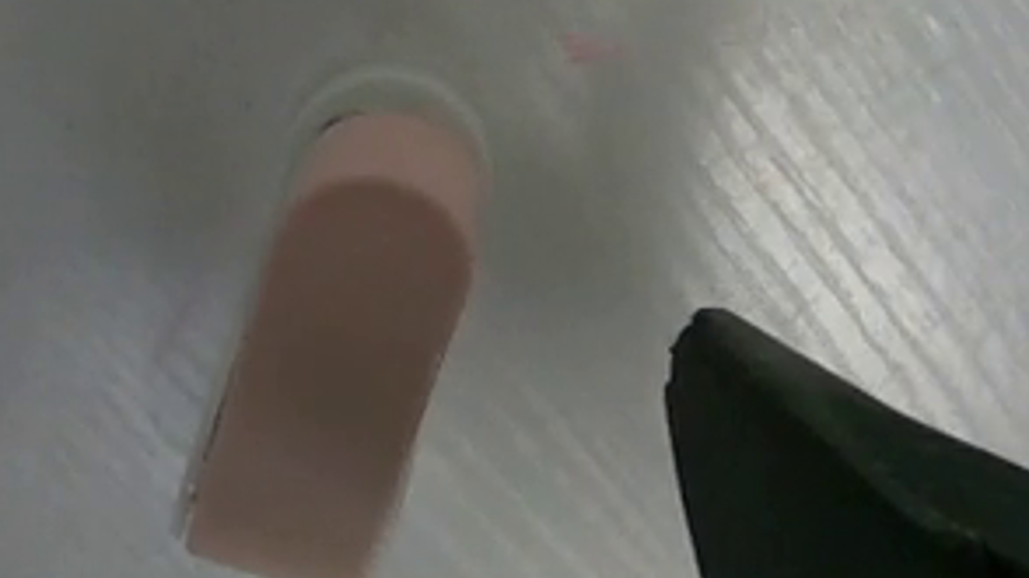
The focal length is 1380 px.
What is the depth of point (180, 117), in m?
0.180
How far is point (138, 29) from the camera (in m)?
0.178
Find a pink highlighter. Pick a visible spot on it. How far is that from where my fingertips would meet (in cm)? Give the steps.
Where the fingertips would meet: at (313, 341), depth ≈ 14.9 cm
Pink highlighter: at (372, 246), depth ≈ 14.5 cm
Ahead = object depth - fingertip depth = 14.5 - 14.9 = -0.4 cm
Right of the fingertips ≈ 0.6 cm
Down from the fingertips ≈ -1.0 cm
Distance = sqrt(ahead^2 + right^2 + down^2) = sqrt((-0.4)^2 + 0.6^2 + (-1.0)^2) = 1.2 cm
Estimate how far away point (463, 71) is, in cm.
17.6
